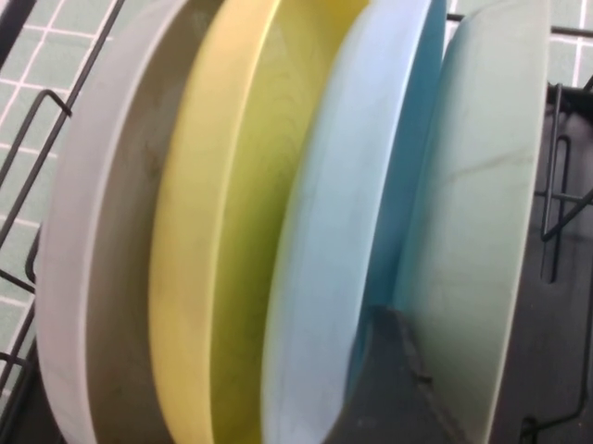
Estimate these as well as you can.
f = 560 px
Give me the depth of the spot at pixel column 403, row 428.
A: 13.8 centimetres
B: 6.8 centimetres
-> B
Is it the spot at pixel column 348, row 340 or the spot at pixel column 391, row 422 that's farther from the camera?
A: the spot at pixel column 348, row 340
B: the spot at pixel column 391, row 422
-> A
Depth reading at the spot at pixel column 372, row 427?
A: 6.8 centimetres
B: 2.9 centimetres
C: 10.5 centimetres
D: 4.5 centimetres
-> A
